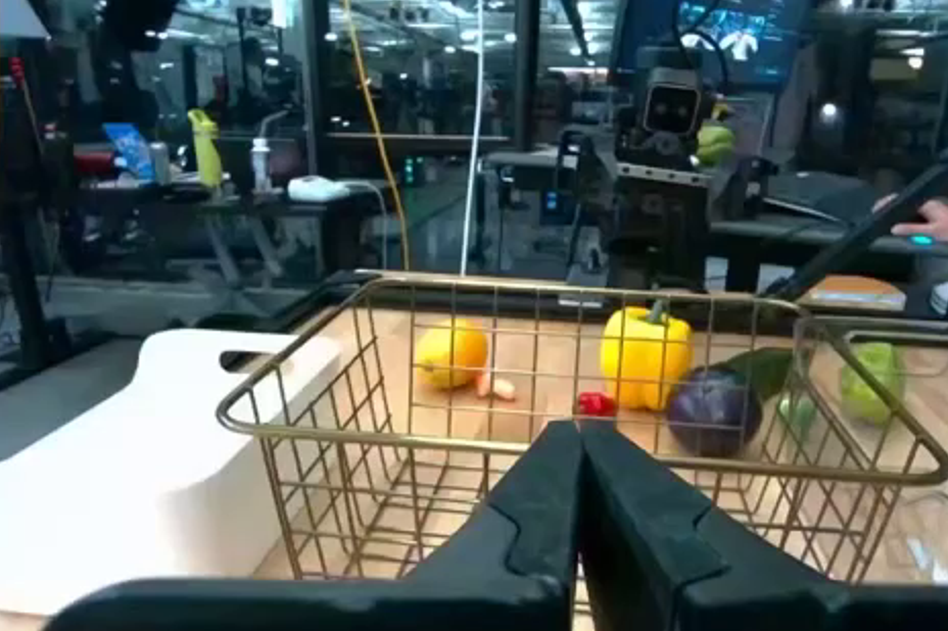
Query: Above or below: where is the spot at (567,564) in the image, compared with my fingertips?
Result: below
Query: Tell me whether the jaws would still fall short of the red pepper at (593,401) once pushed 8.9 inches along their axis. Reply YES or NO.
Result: YES
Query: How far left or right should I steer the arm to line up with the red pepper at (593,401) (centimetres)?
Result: 4.5 centimetres right
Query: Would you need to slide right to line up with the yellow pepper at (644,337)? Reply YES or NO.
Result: YES
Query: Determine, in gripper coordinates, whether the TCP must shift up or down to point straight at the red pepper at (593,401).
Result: down
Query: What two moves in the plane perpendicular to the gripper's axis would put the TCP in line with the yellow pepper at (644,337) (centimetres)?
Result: 8.3 centimetres right, 12.1 centimetres down
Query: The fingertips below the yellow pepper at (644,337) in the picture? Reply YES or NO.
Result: YES
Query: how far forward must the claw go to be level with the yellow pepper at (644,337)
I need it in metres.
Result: 0.381 metres
